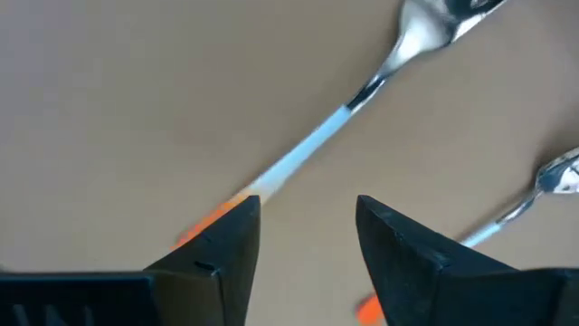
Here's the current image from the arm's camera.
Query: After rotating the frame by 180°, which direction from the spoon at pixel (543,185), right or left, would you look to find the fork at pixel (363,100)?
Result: right
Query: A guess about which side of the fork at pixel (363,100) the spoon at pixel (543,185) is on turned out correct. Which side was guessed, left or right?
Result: right
